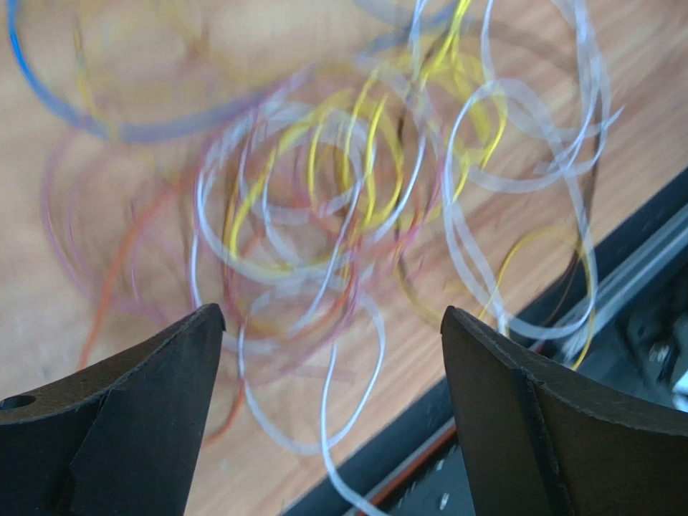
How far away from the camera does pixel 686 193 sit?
36.4 cm

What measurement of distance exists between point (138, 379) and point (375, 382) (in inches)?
6.73

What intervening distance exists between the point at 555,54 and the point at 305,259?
0.691 ft

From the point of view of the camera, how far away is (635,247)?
0.336m

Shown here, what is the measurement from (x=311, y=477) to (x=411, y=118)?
191 millimetres

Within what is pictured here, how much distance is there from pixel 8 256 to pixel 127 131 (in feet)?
0.220

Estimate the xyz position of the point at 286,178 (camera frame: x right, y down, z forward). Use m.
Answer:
(-0.027, -0.037, 0.220)

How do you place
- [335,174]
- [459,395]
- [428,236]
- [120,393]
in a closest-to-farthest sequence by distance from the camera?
1. [120,393]
2. [459,395]
3. [335,174]
4. [428,236]

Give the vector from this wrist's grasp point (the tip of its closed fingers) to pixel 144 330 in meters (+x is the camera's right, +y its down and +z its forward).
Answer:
(-0.080, 0.010, 0.045)

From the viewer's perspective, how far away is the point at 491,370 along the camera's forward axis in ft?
0.335

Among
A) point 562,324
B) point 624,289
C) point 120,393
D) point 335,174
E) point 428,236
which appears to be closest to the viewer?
point 120,393

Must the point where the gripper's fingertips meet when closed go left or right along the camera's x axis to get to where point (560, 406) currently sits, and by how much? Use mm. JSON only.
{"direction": "right", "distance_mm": 38}

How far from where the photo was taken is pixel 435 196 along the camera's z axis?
0.256m

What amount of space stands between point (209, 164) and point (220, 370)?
0.302 ft

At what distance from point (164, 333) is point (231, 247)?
0.321 feet

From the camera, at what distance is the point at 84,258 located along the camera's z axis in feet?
0.605

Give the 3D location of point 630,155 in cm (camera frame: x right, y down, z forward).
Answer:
(19.9, -7.1, 32.6)

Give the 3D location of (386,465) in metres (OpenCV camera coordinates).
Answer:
(0.023, 0.112, 0.249)

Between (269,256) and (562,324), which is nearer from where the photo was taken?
(269,256)

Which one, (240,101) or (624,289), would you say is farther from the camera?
(624,289)

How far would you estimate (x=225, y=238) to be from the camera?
20.8cm

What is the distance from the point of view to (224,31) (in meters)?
0.207

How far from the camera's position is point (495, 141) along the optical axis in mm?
274

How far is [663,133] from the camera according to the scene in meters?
0.342

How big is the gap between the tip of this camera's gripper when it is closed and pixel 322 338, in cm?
8.2

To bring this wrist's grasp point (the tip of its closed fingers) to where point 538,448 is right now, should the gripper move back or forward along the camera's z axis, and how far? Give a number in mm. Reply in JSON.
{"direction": "back", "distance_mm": 70}

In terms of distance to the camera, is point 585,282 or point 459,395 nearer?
point 459,395
